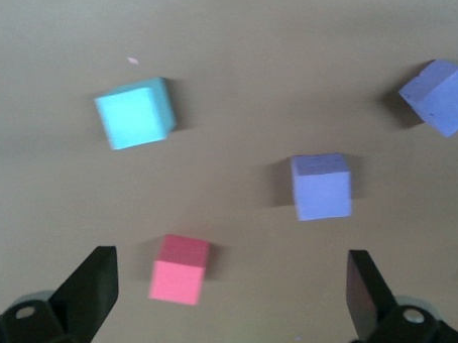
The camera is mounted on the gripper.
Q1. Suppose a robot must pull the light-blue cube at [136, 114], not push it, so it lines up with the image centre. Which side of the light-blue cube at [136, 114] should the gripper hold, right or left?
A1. right

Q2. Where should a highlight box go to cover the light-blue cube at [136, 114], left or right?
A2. left

